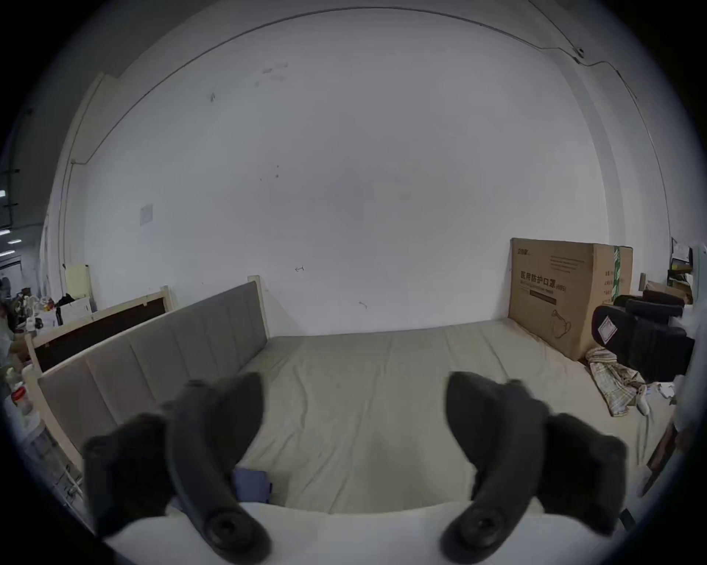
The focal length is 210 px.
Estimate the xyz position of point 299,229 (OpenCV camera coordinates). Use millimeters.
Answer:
(-288, -288, 1071)

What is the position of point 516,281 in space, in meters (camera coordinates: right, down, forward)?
(0.969, -0.012, 1.008)

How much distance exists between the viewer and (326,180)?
1.011 m

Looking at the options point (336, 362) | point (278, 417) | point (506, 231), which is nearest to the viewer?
point (278, 417)

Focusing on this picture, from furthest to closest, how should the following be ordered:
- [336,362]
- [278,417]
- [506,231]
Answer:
[506,231]
[336,362]
[278,417]

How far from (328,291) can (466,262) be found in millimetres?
785

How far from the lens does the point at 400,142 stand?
94.5cm

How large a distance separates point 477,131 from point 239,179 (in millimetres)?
1447

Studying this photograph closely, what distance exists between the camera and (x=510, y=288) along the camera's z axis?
1.069m

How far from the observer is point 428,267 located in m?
1.078

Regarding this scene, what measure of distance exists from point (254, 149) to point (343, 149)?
530 millimetres

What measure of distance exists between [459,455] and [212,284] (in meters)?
1.477

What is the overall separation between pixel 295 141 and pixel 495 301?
4.949ft

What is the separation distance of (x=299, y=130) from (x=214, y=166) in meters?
0.594

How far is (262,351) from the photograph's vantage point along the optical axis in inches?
39.38

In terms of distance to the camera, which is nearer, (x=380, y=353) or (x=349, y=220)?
(x=380, y=353)

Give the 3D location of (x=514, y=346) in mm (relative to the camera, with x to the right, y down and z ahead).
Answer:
(746, 293, 757)

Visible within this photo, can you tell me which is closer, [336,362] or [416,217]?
[336,362]

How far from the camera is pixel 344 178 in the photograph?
3.298 ft

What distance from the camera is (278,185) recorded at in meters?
1.026

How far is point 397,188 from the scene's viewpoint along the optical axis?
3.288 feet

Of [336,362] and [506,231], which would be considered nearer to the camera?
[336,362]

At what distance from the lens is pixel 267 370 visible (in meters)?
0.810
